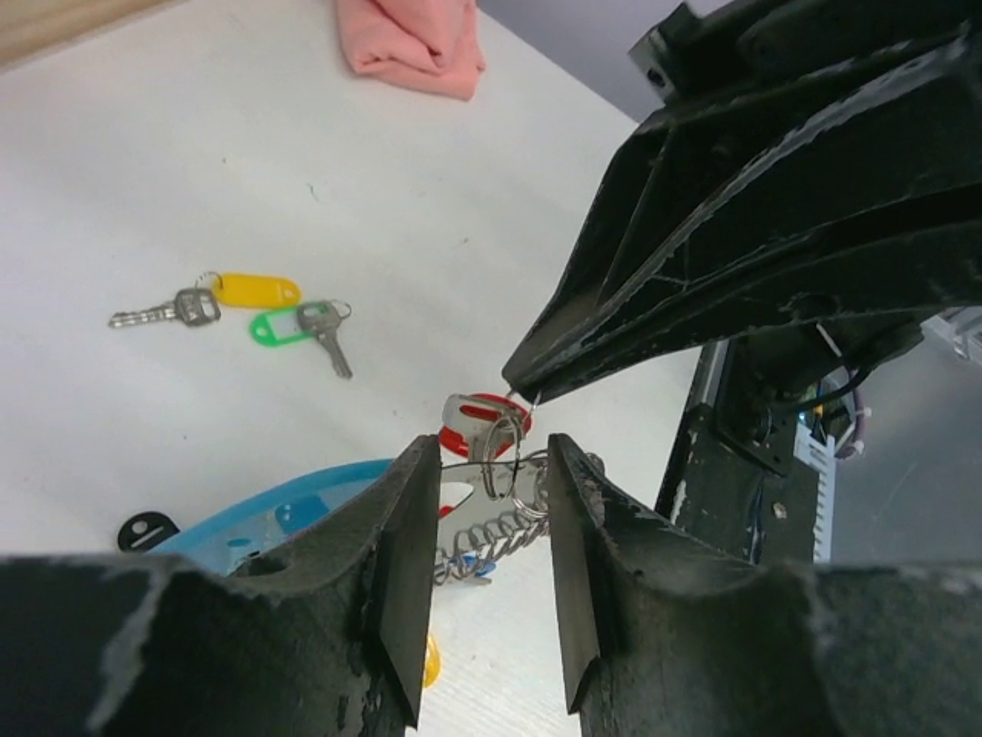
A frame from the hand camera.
Of the gripper's right or left sides in the wrist camera view, which one lacks the yellow tag at pixel 237,290?

right

Ignoring the half of the frame that the yellow tag at pixel 237,290 is missing from, which half remains to look at, right or left?

left

